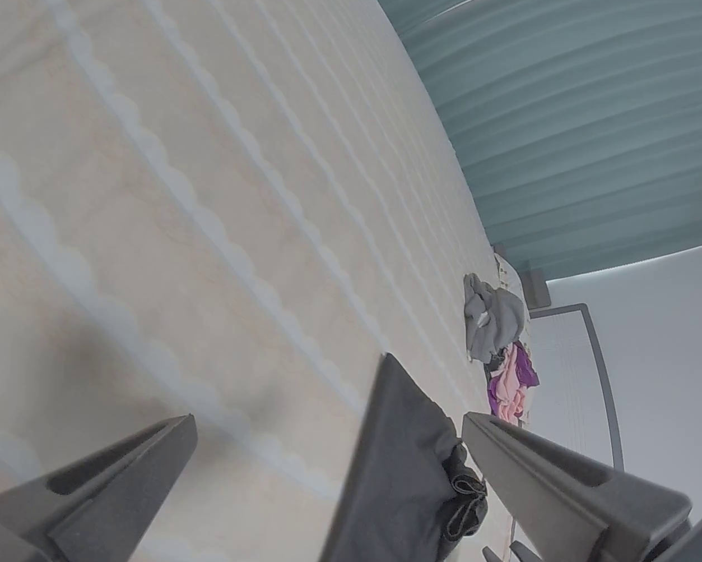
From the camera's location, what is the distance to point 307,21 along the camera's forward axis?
32.5 centimetres

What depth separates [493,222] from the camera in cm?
169.9

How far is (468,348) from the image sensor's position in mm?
585

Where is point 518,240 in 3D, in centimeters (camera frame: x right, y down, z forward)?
(106.6, -25.2, 171.1)

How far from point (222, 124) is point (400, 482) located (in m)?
0.35

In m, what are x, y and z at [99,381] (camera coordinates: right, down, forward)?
(-0.108, 0.044, 0.095)

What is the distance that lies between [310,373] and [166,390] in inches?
4.14

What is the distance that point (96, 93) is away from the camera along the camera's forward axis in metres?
0.11

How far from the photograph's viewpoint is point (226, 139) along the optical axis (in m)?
0.18

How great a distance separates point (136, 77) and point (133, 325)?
150 millimetres

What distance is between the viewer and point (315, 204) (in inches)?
9.92

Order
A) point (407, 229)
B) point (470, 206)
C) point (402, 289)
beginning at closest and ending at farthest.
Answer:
point (402, 289), point (407, 229), point (470, 206)

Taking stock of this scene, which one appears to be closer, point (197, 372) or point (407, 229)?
point (197, 372)

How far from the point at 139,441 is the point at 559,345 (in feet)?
5.69

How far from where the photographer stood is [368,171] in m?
0.36

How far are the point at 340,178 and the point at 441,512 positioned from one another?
1.408ft

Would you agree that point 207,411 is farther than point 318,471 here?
No

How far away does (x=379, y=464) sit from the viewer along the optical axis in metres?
0.23

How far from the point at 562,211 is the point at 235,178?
1.88m

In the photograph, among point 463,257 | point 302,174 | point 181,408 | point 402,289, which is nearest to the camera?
point 181,408

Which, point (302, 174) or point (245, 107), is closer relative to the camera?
point (245, 107)

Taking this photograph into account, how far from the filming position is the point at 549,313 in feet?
4.94

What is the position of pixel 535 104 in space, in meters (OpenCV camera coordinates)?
(0.943, -0.879, 1.195)
